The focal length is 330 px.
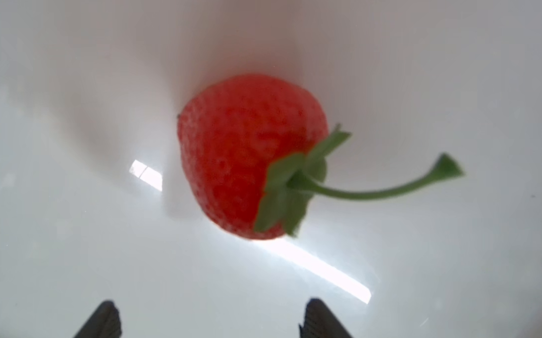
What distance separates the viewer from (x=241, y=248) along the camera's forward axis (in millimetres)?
126

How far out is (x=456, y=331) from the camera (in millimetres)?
146

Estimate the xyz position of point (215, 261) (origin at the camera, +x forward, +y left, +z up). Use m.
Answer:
(0.129, 0.022, -0.032)

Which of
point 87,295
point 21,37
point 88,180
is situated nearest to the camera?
point 21,37

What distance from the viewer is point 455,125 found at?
10.8 cm

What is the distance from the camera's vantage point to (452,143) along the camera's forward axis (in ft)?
0.36

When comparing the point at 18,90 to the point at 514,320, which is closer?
the point at 18,90

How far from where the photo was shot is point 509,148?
112mm

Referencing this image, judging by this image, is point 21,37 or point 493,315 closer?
point 21,37

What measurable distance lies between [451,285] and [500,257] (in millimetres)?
18

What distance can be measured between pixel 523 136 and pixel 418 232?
0.04 meters

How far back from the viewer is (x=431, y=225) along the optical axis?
0.408ft

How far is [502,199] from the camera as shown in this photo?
0.12 m

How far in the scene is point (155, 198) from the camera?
0.12 meters

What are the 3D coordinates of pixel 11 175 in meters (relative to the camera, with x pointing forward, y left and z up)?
(0.107, 0.094, -0.003)

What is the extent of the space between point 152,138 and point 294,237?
60 millimetres

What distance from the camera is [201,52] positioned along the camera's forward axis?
0.09 meters

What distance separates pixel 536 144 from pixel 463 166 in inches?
0.76

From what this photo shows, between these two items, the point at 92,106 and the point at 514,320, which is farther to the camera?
the point at 514,320

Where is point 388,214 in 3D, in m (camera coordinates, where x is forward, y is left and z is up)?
(0.122, -0.038, -0.013)

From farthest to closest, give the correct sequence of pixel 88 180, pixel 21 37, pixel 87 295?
1. pixel 87 295
2. pixel 88 180
3. pixel 21 37
